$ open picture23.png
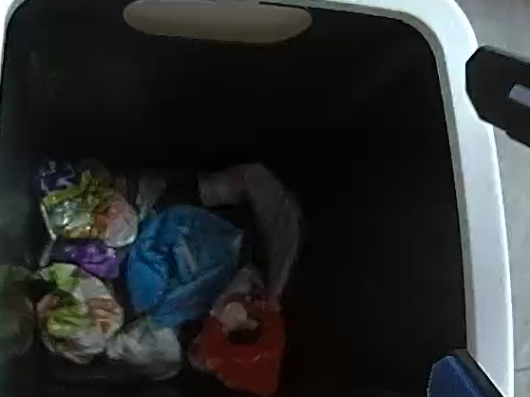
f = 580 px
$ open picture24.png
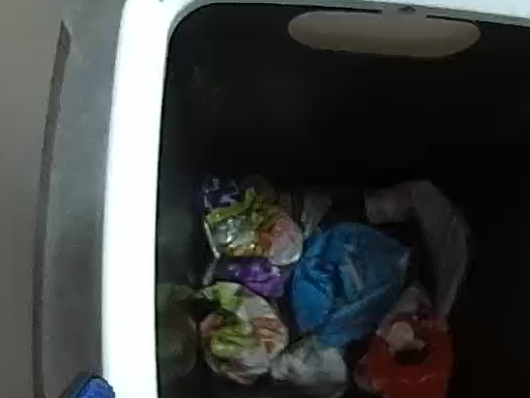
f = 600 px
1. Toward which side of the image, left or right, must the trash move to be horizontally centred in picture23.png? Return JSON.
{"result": "right"}
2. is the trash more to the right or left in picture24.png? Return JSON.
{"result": "right"}
